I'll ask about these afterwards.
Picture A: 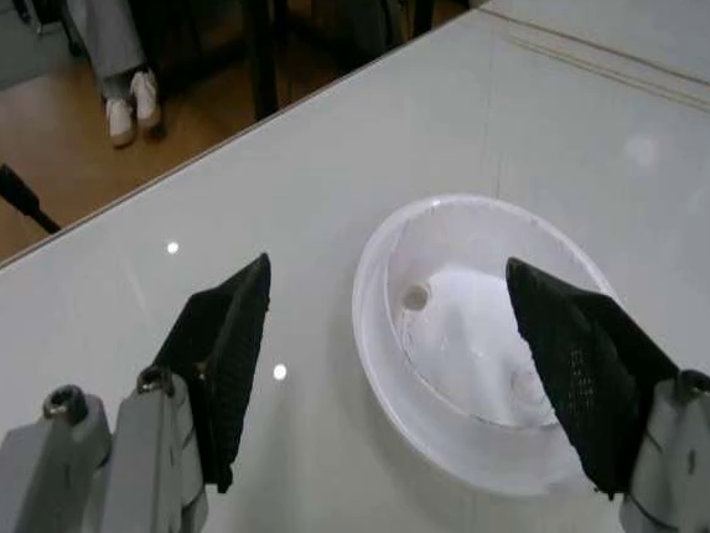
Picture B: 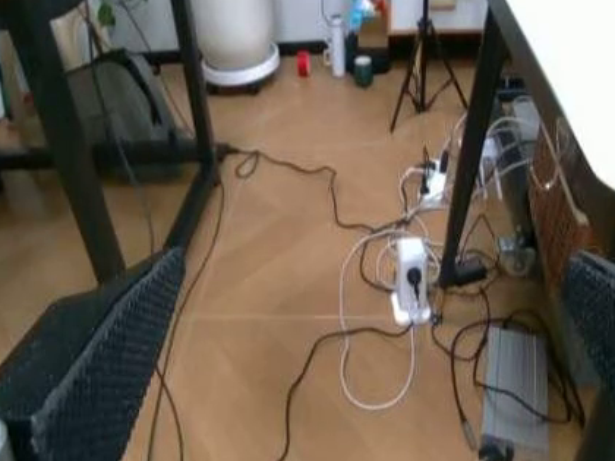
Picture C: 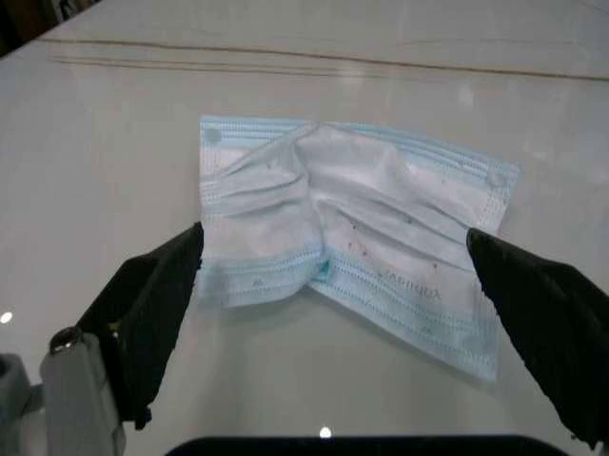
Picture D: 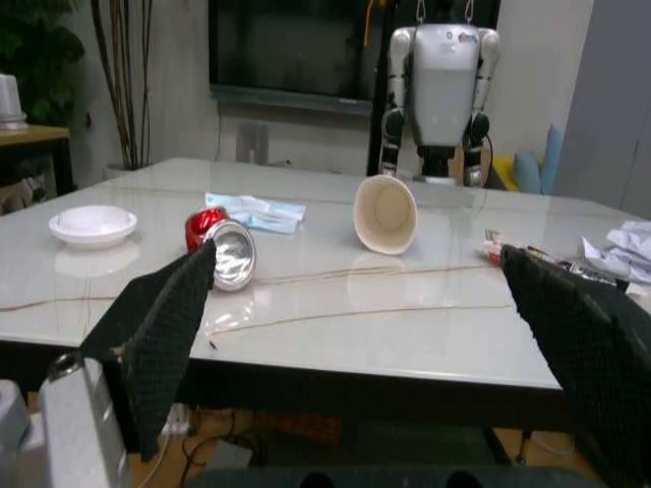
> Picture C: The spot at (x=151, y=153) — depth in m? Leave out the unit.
0.196
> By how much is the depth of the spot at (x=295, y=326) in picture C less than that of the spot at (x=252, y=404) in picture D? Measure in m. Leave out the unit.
0.150
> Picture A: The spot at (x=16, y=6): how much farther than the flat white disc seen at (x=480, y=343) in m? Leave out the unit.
2.002
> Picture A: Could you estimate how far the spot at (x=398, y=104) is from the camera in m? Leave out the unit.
0.245
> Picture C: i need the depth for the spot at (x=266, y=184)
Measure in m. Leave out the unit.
0.153
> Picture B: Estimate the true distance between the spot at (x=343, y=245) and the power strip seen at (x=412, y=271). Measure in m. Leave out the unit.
0.348
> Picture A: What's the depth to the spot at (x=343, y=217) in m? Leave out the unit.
0.188
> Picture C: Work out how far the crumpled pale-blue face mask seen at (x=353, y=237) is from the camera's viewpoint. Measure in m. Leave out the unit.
0.144
